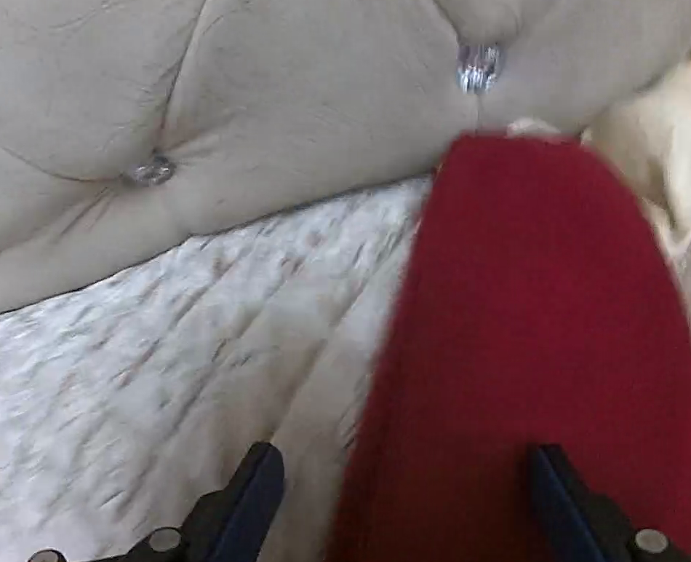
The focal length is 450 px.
### Compute the depth of point (475,340) in camera coordinates. Round it. Write numbers in words.
Five inches.

### please estimate depth for point (386,95)
Round it. Write numbers in words.
Seven inches.

### Which has the lower depth value, point (665,560) or point (85,499)?
Point (665,560).

### What's the z-distance of point (492,392) from the camera? Round it. Write numbers in words.
Five inches.

### distance from point (561,236) to point (665,560)? Round it. Write numbers in words.
Five inches.

### Quick one: depth of point (561,236)? Round it. Write numbers in words.
Six inches.

### what depth is point (271,401) at
Round it. Write numbers in words.
Five inches.

